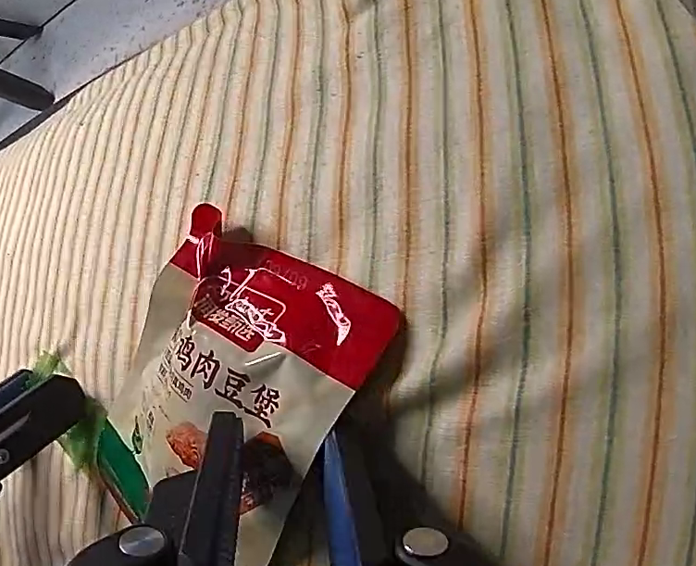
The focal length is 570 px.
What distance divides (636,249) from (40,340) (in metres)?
0.207

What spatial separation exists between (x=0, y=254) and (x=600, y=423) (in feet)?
0.855

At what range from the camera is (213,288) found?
0.446ft

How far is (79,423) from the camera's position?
17.4 cm

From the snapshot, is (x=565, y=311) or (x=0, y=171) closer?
(x=565, y=311)

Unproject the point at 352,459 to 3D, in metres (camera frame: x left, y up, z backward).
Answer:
(-0.001, -0.033, -0.103)

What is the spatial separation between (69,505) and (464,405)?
145 millimetres

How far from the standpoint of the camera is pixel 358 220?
13.6 cm

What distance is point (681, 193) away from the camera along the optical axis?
0.097 meters

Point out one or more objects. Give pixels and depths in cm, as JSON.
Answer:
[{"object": "red-and-cream foil snack pouch", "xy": [248, 387], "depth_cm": 12.4}]

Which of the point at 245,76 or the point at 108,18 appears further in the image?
the point at 108,18

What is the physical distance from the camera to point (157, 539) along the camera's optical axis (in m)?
0.073

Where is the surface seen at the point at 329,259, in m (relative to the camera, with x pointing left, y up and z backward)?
(0.005, 0.006, -0.139)

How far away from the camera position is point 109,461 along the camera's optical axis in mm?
160

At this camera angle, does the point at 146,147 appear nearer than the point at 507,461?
No

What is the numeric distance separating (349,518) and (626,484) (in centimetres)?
5.3

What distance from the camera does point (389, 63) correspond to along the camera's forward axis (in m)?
0.142

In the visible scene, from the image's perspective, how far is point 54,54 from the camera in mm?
333
